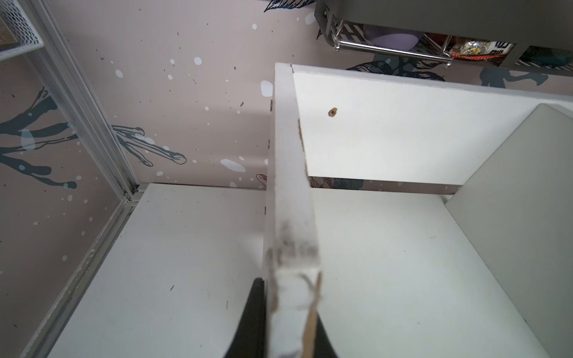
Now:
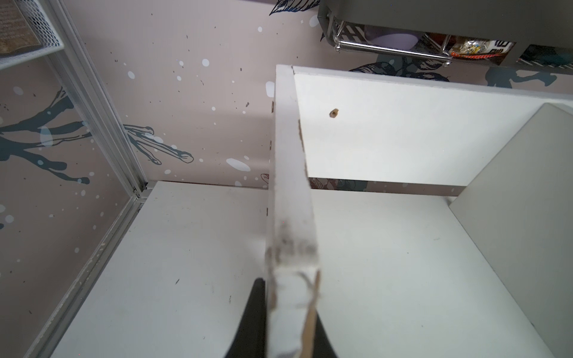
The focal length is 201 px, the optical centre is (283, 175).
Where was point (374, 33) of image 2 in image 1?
[373, 33]
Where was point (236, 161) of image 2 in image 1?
[231, 161]
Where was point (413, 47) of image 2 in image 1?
[413, 48]
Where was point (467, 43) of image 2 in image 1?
[468, 44]
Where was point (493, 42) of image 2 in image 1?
[494, 43]
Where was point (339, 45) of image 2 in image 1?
[339, 45]
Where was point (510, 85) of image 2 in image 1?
[504, 84]
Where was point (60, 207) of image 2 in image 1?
[45, 213]
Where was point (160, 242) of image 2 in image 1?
[153, 248]
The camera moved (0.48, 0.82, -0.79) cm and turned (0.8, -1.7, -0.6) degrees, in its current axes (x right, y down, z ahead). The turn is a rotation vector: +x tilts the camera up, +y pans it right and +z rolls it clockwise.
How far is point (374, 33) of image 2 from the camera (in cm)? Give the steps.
Match in image 1: (373, 33)
Lens distortion: small, but non-square pixels can throw off triangulation
Depth ~ 21.3 cm
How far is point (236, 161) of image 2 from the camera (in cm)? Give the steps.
Match in image 1: (231, 161)
Lens distortion: small
With the camera's turn undone = (231, 161) rotated by (-0.8, 1.7, 0.6) degrees = (237, 163)
Parallax in y = 163 - 161 = 2 px, too small to triangulate
Depth ~ 52.2 cm
